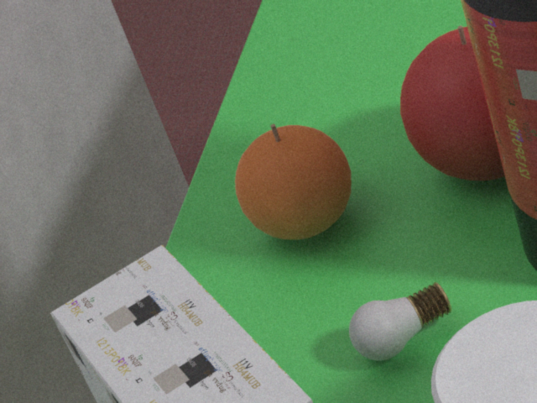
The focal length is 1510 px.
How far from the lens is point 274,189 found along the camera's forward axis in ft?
2.54

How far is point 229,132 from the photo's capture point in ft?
2.97

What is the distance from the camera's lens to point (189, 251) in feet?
2.72

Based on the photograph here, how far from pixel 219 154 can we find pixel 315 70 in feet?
0.29

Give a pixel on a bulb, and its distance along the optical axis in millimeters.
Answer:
(395, 321), 706 millimeters

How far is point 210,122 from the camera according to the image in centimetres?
202.9

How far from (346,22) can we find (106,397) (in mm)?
376

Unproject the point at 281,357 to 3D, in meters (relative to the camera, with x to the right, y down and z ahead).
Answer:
(0.006, 0.076, 0.744)

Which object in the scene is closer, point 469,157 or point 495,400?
point 495,400

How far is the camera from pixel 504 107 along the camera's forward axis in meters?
0.67

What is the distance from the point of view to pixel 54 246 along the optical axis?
1221mm

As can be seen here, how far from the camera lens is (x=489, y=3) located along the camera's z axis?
631 millimetres

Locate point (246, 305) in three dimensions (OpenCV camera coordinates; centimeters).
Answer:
(-1.1, 5.4, 78.1)

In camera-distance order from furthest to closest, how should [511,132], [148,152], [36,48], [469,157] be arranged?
[148,152] → [36,48] → [469,157] → [511,132]

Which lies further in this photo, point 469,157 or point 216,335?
point 469,157

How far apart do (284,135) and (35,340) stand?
0.46 metres

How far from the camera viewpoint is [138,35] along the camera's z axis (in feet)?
7.43

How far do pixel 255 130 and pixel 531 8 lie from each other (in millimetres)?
305
